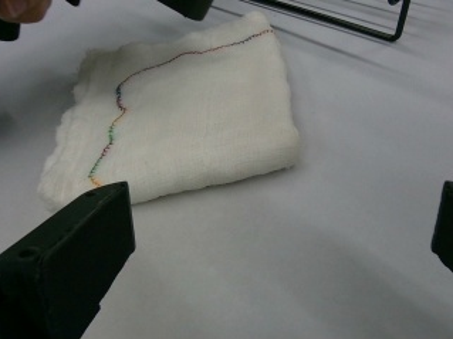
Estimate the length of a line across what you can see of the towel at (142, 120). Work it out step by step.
Physical size ≈ 14.3 cm
Opposite edges: (55, 142), (288, 86)
Size in pixels = √((288 - 55)² + (142 - 86)²) = 240 px
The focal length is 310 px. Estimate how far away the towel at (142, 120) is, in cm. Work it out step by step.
Distance = focal length · physical size / size in pixels = 310 · 14.3 / 240 = 18.5 cm
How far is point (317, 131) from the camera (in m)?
0.176
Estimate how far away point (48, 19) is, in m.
0.315
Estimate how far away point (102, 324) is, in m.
0.135
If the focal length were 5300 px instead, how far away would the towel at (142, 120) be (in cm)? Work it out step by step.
Distance = focal length · physical size / size in pixels = 5300 · 14.3 / 240 = 315.8 cm
